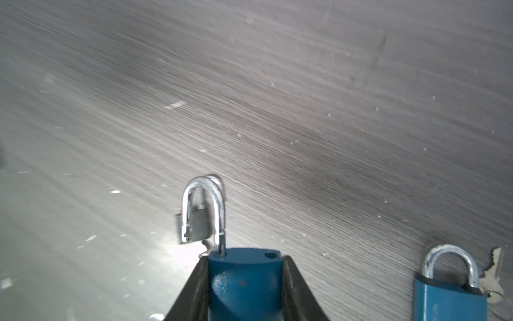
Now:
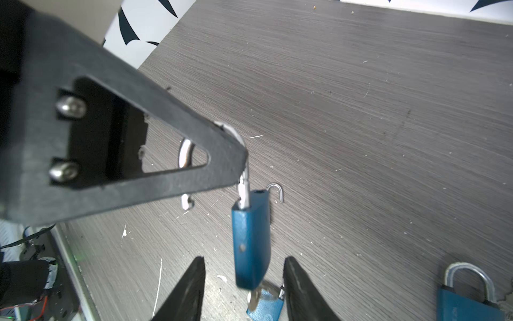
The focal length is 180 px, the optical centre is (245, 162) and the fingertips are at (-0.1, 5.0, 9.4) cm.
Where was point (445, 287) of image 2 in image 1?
[426, 279]
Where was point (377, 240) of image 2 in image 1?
[347, 231]
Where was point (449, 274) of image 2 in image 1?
[430, 262]
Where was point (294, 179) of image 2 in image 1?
[236, 165]
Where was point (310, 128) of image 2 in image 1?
[251, 82]
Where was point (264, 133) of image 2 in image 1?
[185, 98]
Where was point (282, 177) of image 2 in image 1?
[220, 165]
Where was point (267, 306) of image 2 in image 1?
out of view
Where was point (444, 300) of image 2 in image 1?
[425, 296]
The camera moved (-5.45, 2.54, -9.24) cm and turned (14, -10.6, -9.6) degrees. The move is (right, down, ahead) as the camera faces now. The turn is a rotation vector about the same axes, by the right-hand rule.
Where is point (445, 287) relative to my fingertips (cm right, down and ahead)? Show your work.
Match in image 1: (426, 279)
Lens distortion: small
With the camera's turn undone = (426, 279) rotated by (-14, 10.6, 9.6) degrees = (547, 465)
Shift in y = 465 - 287 = 178 px
Pixels from centre = 465 - 162 = 303 px
Depth = (focal length * move down - pixels from centre * move ahead) / shift = (180 * 2.54 - 303 * (-9.24)) / 178 = (457.2 - (-2799.72)) / 178 = 3256.92 / 178 = 18.3 cm
Right of the camera ~ 20.6 cm
Down from the camera ~ 11.9 cm
Offset = (right, down, depth) - fingertips = (20.6, 11.9, 18.3) - (-0.1, 5.0, 9.4) = (20.7, 6.9, 8.9) cm
Between the fingers? no
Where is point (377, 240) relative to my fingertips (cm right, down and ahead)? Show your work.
Match in image 1: (347, 231)
Lens distortion: small
With the camera's turn undone = (347, 231) rotated by (-14, 10.6, 9.6) degrees = (398, 330)
Shift in y = 330 - 240 = 90 px
Pixels from centre = 330 - 162 = 168 px
Depth = (focal length * move down - pixels from centre * move ahead) / shift = (180 * 2.54 - 168 * (-9.24)) / 90 = (457.2 - (-1552.32)) / 90 = 2009.52 / 90 = 22.3 cm
Right of the camera ~ 16.6 cm
Down from the camera ~ 9.0 cm
Offset = (right, down, depth) - fingertips = (16.6, 9.0, 22.3) - (-0.1, 5.0, 9.4) = (16.7, 4.0, 12.9) cm
Between the fingers? no
